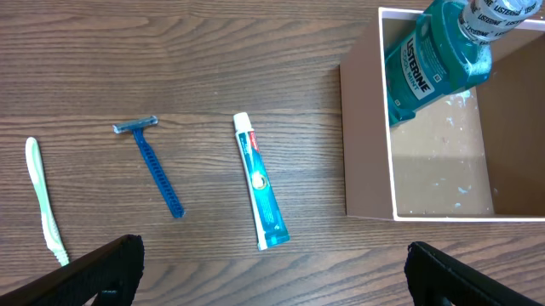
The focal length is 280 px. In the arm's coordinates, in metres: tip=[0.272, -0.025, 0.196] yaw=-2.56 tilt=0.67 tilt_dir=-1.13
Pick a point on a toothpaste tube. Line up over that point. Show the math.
Toothpaste tube: at (273, 235)
Where the gripper would land: (250, 224)
Error right in the image ~ 0.024 m
Error up in the image ~ -0.010 m
Image right, in the arm's axes = (cos(yaw), sin(yaw)) = (cos(-2.56), sin(-2.56)) = (-0.836, -0.549)
Image up, in the arm's axes = (-sin(yaw), cos(yaw)) = (0.549, -0.836)
Move = error right * image right + error up * image up = 0.024 * (-0.836, -0.549) + (-0.010) * (0.549, -0.836) = (-0.026, -0.005) m
Target = tip + move = (0.272, -0.025) + (-0.026, -0.005) = (0.246, -0.030) m
Length of the move = sqrt((-0.026)**2 + (-0.005)**2) = 0.026 m
Already lined up (within 0.02 m)? 0.026 >= 0.02, so no
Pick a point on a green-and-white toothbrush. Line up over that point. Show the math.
Green-and-white toothbrush: at (35, 164)
Where the gripper would land: (250, 224)
Error right in the image ~ -0.218 m
Error up in the image ~ 0.058 m
Image right, in the arm's axes = (cos(yaw), sin(yaw)) = (cos(-2.56), sin(-2.56)) = (-0.836, -0.549)
Image up, in the arm's axes = (-sin(yaw), cos(yaw)) = (0.549, -0.836)
Move = error right * image right + error up * image up = -0.218 * (-0.836, -0.549) + 0.058 * (0.549, -0.836) = (0.214, 0.071) m
Target = tip + move = (0.272, -0.025) + (0.214, 0.071) = (0.486, 0.046) m
Length of the move = sqrt(0.214**2 + 0.071**2) = 0.225 m
Already lined up (within 0.02 m)? 0.225 >= 0.02, so no
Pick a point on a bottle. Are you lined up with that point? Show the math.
Bottle: at (439, 59)
Where the gripper would land: (250, 224)
Error right in the image ~ 0.141 m
Error up in the image ~ 0.131 m
Image right, in the arm's axes = (cos(yaw), sin(yaw)) = (cos(-2.56), sin(-2.56)) = (-0.836, -0.549)
Image up, in the arm's axes = (-sin(yaw), cos(yaw)) = (0.549, -0.836)
Move = error right * image right + error up * image up = 0.141 * (-0.836, -0.549) + 0.131 * (0.549, -0.836) = (-0.046, -0.187) m
Target = tip + move = (0.272, -0.025) + (-0.046, -0.187) = (0.226, -0.212) m
Length of the move = sqrt((-0.046)**2 + (-0.187)**2) = 0.193 m
Lined up (within 0.02 m)? 0.193 >= 0.02, so no
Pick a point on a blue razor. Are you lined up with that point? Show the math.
Blue razor: at (134, 126)
Where the gripper would land: (250, 224)
Error right in the image ~ -0.122 m
Error up in the image ~ 0.100 m
Image right, in the arm's axes = (cos(yaw), sin(yaw)) = (cos(-2.56), sin(-2.56)) = (-0.836, -0.549)
Image up, in the arm's axes = (-sin(yaw), cos(yaw)) = (0.549, -0.836)
Move = error right * image right + error up * image up = -0.122 * (-0.836, -0.549) + 0.100 * (0.549, -0.836) = (0.157, -0.017) m
Target = tip + move = (0.272, -0.025) + (0.157, -0.017) = (0.429, -0.042) m
Length of the move = sqrt(0.157**2 + (-0.017)**2) = 0.158 m
Lined up (within 0.02 m)? 0.158 >= 0.02, so no
